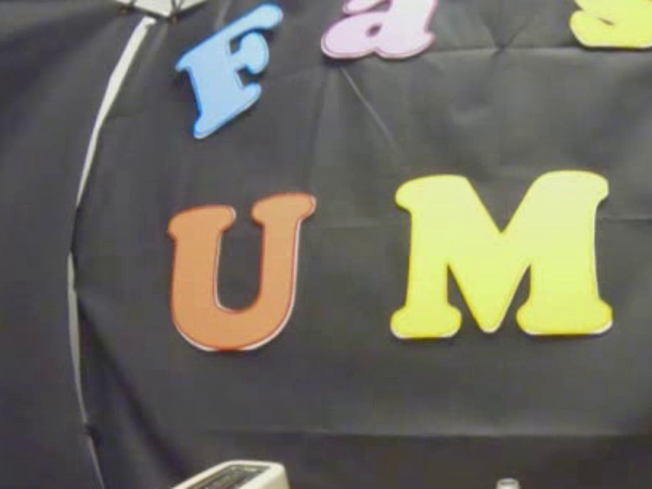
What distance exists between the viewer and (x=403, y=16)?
951 millimetres

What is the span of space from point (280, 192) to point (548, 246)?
49.7 centimetres

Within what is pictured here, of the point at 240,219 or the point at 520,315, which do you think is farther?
the point at 240,219

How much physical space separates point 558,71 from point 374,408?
707 mm

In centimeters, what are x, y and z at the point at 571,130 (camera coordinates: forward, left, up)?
(74.0, -36.1, 22.2)

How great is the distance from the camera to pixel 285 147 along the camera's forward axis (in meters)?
0.978

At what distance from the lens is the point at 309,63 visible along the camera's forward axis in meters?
1.010

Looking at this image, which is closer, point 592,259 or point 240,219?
point 592,259

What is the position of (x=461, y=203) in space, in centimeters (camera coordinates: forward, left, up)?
(79.5, -20.8, 7.3)

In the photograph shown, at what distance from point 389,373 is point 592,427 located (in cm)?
34.0

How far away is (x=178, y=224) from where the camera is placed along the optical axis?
1008 millimetres

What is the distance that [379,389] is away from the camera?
2.647ft

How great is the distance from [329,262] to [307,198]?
0.142 m

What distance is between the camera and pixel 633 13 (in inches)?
29.45

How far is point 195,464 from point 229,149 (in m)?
0.662

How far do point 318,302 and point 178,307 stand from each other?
29.9cm

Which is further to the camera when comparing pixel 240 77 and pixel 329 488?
pixel 240 77

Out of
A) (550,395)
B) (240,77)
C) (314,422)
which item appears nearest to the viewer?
(550,395)

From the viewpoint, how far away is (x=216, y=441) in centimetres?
89.6

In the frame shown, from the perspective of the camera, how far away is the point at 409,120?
0.872m

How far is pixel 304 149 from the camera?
0.959m

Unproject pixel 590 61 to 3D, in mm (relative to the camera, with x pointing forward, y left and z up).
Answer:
(754, -390, 380)

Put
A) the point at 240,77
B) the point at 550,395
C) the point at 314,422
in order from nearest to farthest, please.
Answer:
the point at 550,395 → the point at 314,422 → the point at 240,77
